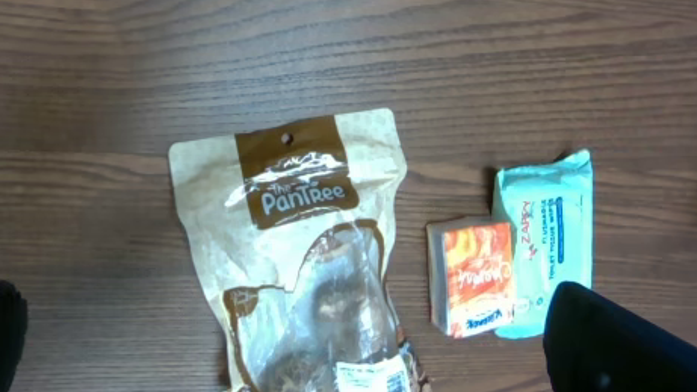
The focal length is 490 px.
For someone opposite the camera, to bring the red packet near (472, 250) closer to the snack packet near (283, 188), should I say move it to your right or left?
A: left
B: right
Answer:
B
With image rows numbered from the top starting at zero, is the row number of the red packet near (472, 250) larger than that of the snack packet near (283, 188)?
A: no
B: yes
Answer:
B
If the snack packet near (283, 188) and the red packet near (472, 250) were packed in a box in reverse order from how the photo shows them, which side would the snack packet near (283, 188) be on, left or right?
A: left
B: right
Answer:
B
